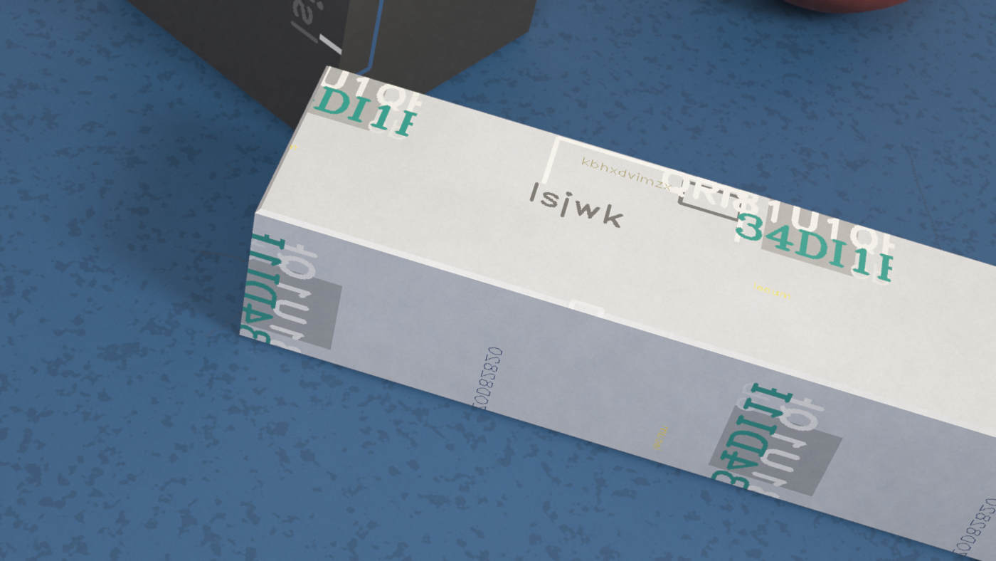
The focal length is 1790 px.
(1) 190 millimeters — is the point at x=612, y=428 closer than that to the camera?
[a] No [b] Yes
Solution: a
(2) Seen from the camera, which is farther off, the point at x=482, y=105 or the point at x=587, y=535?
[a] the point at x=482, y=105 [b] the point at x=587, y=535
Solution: a
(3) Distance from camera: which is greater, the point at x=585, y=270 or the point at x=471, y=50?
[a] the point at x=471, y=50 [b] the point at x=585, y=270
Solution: a
